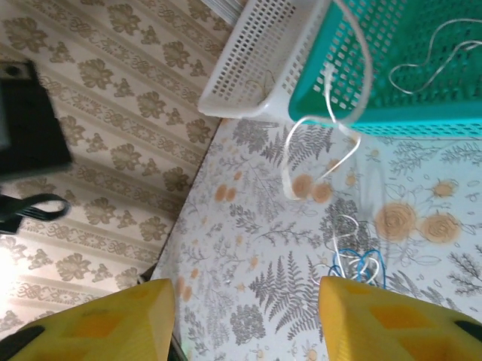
How far left/right, up/down and in/out from the fingertips is the teal basket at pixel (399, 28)? Give it in centimeters. Leave out the unit. Use signs: + is left and up and forward. -20.4, 9.1, 35.3
